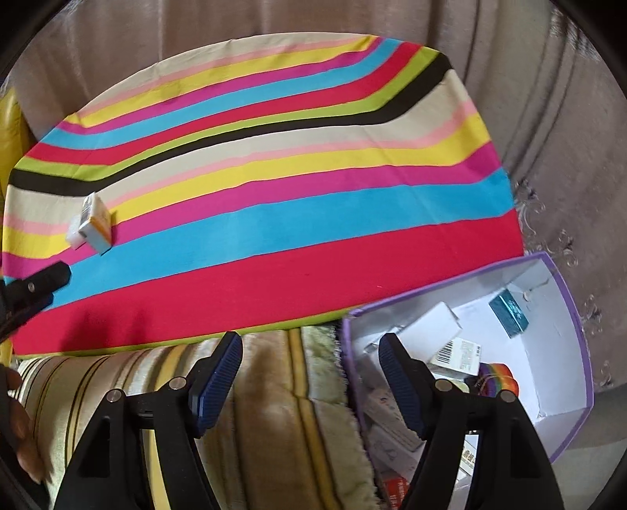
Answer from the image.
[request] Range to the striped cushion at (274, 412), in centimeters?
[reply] 11.2 centimeters
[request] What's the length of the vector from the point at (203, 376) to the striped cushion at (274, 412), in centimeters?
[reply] 5.4 centimeters
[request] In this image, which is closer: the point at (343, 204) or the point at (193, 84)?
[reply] the point at (343, 204)
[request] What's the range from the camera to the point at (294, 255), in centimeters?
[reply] 21.1 centimeters
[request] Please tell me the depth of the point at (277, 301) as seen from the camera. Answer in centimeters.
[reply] 19.0 centimeters
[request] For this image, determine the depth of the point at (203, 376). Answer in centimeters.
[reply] 7.6 centimeters
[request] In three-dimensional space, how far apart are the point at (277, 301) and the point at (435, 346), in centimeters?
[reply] 13.5 centimeters
